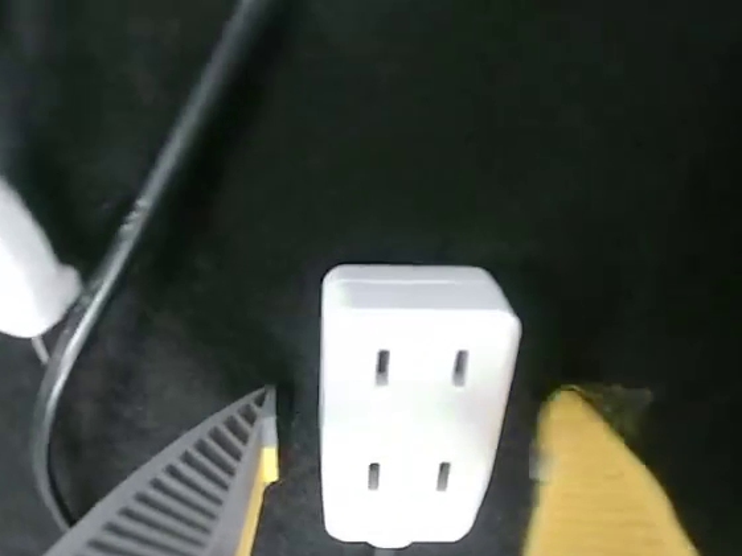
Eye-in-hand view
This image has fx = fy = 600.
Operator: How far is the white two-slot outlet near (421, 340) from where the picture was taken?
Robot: about 9.4 centimeters
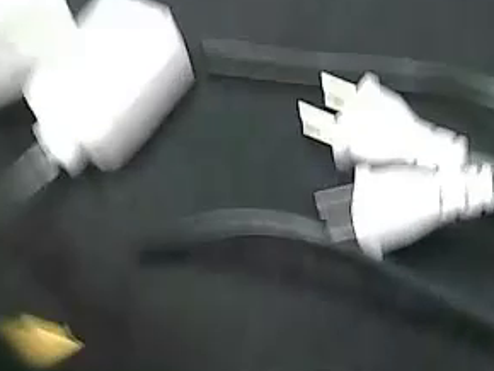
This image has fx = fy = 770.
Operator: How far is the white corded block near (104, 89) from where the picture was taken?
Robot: about 23.6 centimeters
